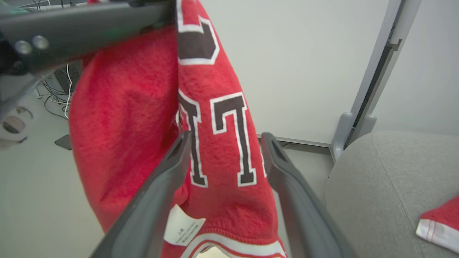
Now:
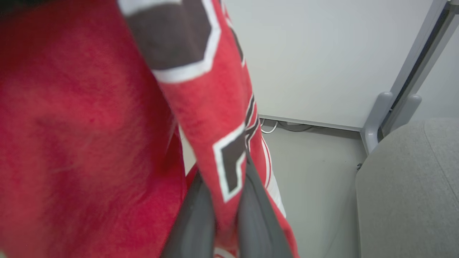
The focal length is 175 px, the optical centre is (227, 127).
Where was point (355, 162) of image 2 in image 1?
[326, 174]
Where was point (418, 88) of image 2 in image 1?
[372, 109]
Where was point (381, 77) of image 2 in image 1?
[342, 100]
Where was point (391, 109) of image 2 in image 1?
[353, 127]
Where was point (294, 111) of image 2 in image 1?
[271, 129]
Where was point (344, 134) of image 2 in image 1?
[316, 150]
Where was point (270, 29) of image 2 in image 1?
[249, 57]
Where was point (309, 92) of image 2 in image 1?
[284, 112]
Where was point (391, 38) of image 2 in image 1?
[347, 68]
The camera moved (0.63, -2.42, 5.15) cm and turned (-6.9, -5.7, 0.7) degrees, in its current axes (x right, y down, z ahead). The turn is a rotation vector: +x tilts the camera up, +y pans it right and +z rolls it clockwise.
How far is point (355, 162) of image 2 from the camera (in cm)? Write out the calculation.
Match in image 1: (326, 174)
Lens distortion: small
Corrected for the turn = (326, 174) rotated by (6.9, 5.7, -0.7) degrees = (348, 153)
Parallax in y = 153 - 162 = -9 px, too small to triangulate
Depth ≈ 63.1 cm
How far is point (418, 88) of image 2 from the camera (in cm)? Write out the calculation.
Match in image 1: (372, 109)
Lens distortion: too large to triangulate
Depth ≈ 49.8 cm
